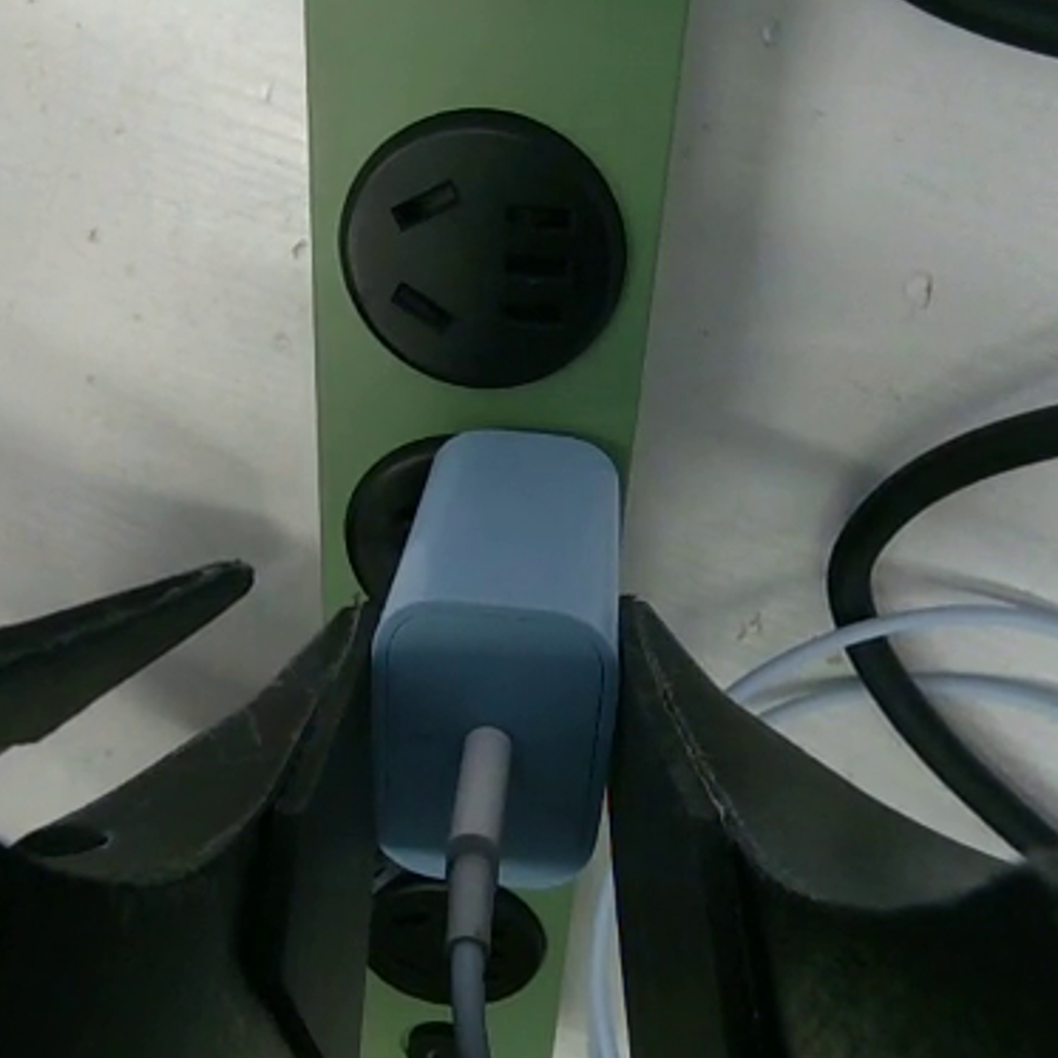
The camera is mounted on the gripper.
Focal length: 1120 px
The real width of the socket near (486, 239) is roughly 3.7 centimetres.
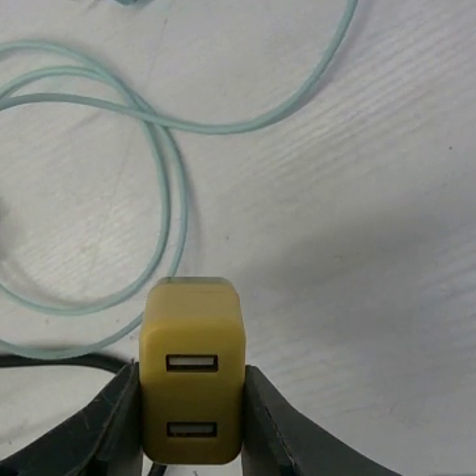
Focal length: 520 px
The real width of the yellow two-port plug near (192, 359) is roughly 2.5 centimetres.
